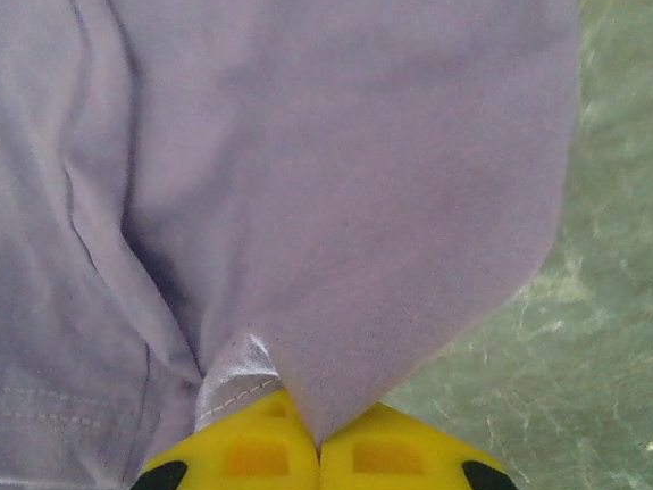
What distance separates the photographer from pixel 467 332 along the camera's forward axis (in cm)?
14.9

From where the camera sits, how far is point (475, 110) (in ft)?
0.422

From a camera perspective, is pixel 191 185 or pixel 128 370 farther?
pixel 128 370

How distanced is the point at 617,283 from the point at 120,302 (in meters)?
0.174

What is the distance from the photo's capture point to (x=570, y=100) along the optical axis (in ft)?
0.404

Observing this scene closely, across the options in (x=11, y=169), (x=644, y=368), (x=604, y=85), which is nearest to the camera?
(x=604, y=85)

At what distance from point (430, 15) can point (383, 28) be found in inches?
0.53

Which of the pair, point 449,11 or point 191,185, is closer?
point 449,11

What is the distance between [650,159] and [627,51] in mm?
30

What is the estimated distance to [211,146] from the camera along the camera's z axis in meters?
0.148

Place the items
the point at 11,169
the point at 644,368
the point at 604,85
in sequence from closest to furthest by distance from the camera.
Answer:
1. the point at 604,85
2. the point at 644,368
3. the point at 11,169

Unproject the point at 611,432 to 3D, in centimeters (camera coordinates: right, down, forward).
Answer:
(9.8, 6.4, 15.1)

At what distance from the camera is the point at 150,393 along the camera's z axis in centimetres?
18.4

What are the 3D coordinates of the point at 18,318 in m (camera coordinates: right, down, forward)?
(-0.132, 0.032, 0.188)

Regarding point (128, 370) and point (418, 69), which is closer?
point (418, 69)

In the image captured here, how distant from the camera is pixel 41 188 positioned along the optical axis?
16.6cm

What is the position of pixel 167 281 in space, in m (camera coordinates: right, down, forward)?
(-0.061, 0.014, 0.169)

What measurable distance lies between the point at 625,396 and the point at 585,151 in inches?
3.27

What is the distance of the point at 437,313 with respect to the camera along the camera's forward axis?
0.445 ft

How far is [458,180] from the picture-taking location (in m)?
0.135

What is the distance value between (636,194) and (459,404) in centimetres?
8.9

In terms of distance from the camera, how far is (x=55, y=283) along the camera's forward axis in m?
0.179
